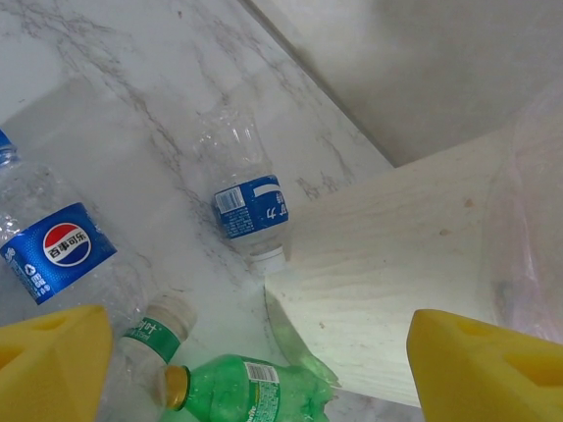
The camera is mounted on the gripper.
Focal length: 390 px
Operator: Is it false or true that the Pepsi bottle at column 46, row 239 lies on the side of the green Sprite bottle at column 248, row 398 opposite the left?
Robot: false
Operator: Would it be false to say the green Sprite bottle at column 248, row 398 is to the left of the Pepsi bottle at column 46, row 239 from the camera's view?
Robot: yes
